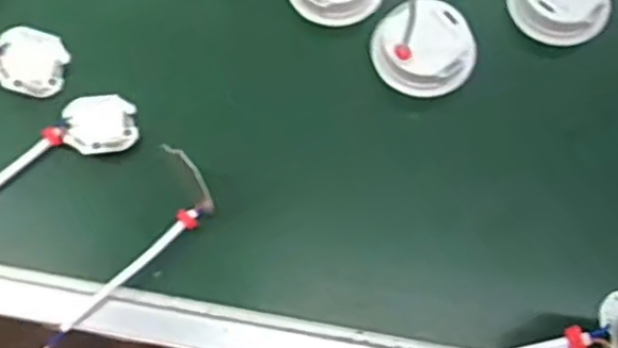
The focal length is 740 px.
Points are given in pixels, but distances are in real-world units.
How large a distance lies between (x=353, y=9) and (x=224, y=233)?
0.197 m

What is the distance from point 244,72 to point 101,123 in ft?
0.370

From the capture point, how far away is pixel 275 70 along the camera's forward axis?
0.552m

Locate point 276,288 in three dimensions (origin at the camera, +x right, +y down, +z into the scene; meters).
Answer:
(-0.025, 0.087, 0.568)

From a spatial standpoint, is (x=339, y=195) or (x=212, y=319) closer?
(x=212, y=319)

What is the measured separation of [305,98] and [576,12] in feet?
0.676

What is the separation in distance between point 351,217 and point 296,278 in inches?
2.51

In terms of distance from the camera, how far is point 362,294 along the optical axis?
55.1cm

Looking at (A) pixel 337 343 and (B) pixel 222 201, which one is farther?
(B) pixel 222 201

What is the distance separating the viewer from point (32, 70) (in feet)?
1.738

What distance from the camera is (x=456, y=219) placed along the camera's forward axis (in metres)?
0.512

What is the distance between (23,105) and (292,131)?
19.5 centimetres

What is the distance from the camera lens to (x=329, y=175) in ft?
1.807

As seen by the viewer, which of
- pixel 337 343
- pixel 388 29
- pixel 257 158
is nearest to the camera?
pixel 337 343

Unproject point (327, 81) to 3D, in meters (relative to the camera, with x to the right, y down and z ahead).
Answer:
(0.014, -0.069, 0.546)

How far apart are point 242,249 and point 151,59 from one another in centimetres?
16.3

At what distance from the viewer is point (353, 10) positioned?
1.758 ft

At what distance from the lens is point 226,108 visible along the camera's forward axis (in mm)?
566

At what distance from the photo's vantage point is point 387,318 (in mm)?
542

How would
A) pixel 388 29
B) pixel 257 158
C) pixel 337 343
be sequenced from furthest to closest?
pixel 257 158, pixel 388 29, pixel 337 343

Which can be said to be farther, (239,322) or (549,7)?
(549,7)

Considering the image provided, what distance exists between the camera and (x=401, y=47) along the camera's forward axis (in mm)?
505

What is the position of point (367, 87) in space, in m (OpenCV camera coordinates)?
(0.043, -0.064, 0.546)
